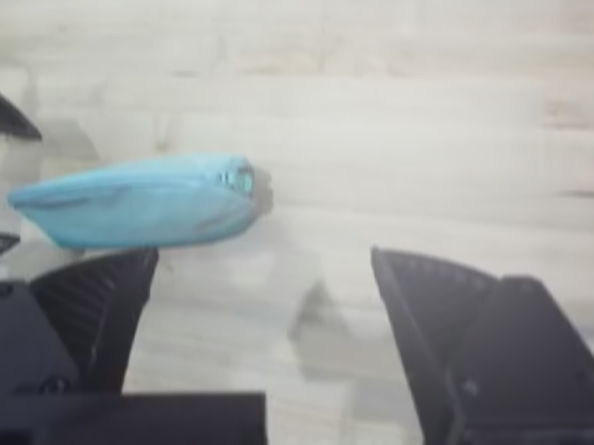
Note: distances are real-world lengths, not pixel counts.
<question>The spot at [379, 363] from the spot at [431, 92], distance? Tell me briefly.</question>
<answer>Just about 10 inches.</answer>
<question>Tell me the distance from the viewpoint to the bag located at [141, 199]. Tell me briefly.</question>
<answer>16 inches, roughly.</answer>
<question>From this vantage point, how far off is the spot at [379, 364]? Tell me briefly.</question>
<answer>Roughly 17 inches from the viewpoint.</answer>
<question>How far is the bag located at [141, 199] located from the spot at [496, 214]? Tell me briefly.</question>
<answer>approx 12 inches</answer>
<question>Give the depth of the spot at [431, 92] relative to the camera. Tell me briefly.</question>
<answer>Maybe 18 inches.</answer>
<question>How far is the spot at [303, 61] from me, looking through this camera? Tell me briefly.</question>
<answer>Around 19 inches.</answer>
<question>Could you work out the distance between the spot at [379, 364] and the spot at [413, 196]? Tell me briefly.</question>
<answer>Looks like 6 inches.</answer>
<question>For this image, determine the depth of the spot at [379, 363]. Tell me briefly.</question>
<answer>The spot at [379, 363] sits about 17 inches away.</answer>
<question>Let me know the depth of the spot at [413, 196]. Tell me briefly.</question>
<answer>The spot at [413, 196] sits about 18 inches away.</answer>
